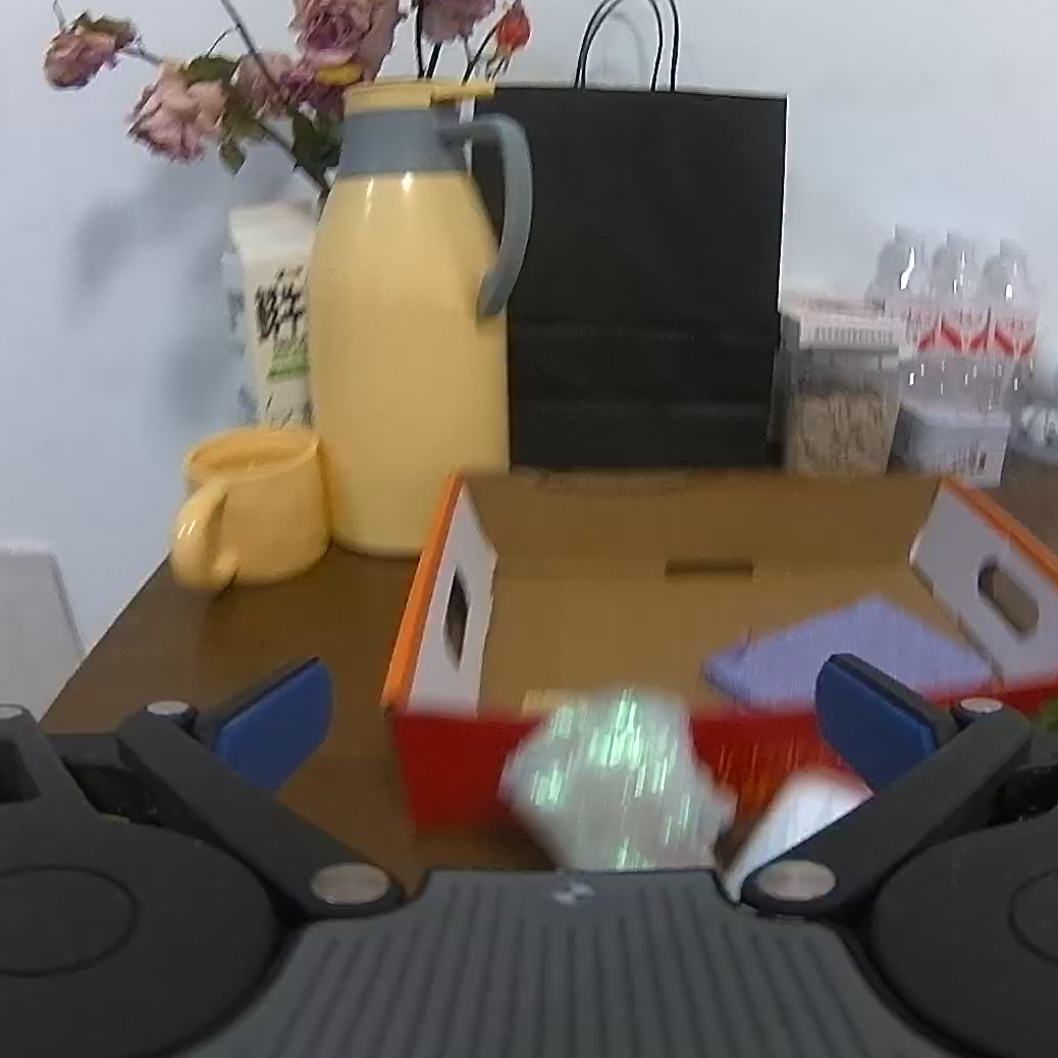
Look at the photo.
Can you tell how far the carton at (554, 586) is from the camera? Tell me briefly.
=> Somewhere near 47.0 centimeters.
Can you tell how far the yellow mug is from the camera? Tell me briefly.
=> Somewhere near 44.9 centimeters.
Can you tell how far the yellow thermos jug is from the camera? Tell me briefly.
=> Somewhere near 44.9 centimeters.
Can you estimate how wide the yellow thermos jug actually is? Tell me briefly.
=> About 12.8 centimeters across.
